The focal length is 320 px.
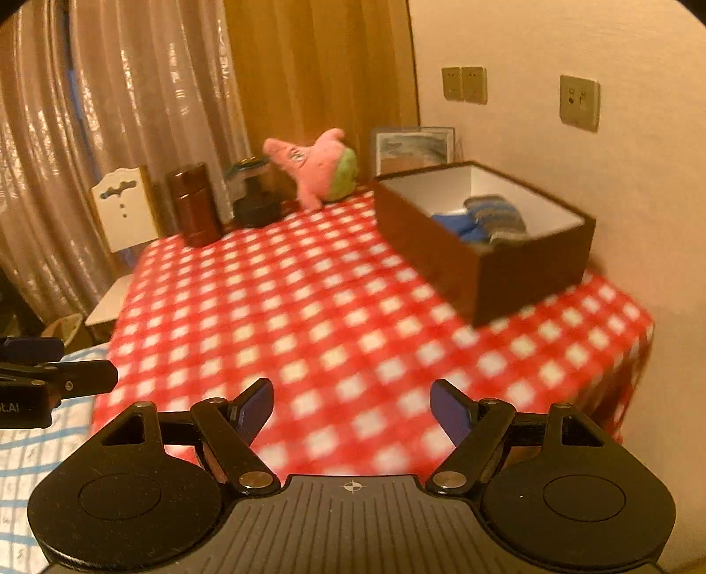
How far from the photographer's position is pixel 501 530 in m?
0.041

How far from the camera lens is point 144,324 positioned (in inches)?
20.07

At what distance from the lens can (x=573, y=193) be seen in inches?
18.63

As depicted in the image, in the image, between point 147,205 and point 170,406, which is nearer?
point 170,406

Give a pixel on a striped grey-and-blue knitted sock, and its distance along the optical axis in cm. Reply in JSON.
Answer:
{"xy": [497, 217], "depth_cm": 48.6}

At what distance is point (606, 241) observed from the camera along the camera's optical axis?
433 millimetres

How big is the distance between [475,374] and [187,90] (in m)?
1.661

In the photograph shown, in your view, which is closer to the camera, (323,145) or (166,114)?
(323,145)

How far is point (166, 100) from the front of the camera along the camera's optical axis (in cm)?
119.0

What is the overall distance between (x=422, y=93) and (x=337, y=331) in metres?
0.771

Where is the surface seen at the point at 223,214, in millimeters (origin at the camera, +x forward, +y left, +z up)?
(814, 347, 246)

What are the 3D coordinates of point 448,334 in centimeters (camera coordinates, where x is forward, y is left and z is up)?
(41.5, -12.5, -3.7)

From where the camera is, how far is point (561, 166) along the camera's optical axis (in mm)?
477

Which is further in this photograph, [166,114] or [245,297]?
[166,114]

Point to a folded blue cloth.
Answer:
[457,223]

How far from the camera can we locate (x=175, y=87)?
1.154 metres

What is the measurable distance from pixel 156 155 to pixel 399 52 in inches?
48.99

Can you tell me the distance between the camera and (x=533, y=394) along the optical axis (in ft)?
1.042

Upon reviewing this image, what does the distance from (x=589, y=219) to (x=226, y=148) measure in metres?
1.608
